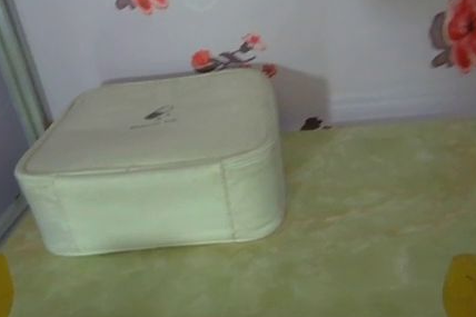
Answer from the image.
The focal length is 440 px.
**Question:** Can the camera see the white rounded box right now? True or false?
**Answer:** true

